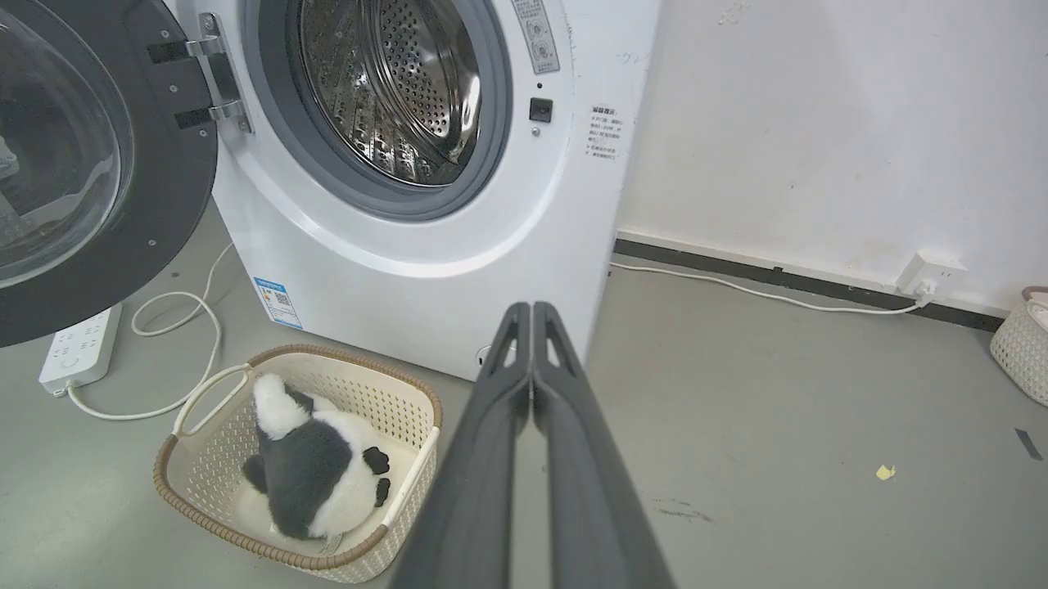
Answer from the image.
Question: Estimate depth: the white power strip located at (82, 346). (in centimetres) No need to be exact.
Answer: I'd say 71 cm.

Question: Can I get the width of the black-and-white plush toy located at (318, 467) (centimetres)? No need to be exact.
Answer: Something like 17 cm.

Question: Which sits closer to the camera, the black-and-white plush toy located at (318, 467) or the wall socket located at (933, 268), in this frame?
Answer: Closer: the black-and-white plush toy

